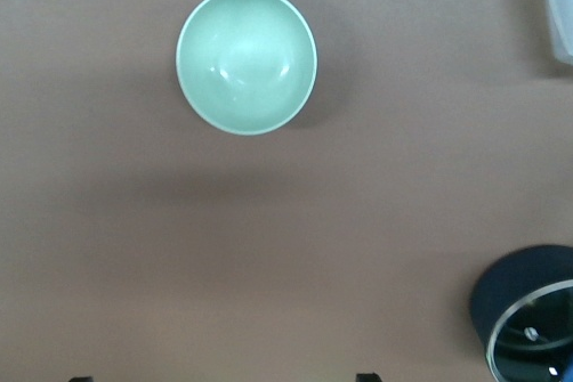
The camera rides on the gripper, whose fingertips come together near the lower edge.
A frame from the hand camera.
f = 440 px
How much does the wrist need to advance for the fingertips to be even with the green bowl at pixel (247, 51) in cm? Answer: 32.1
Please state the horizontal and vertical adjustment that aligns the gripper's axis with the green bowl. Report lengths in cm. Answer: right 0.4, up 19.9
